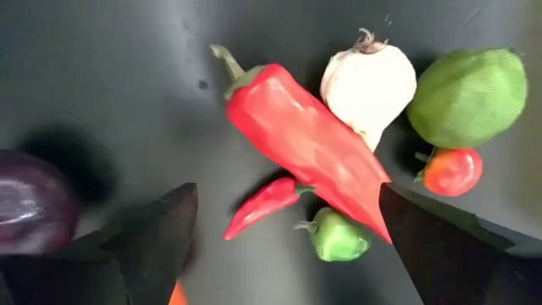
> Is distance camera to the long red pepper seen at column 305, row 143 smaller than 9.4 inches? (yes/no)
yes
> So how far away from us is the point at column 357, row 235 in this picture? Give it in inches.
6.3 inches
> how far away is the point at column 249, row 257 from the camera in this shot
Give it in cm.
18.4 centimetres
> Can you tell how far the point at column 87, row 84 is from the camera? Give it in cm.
14.6 centimetres
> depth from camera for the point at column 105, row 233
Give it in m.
0.066 metres
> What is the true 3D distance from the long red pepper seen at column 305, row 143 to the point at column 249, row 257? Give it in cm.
9.6 centimetres
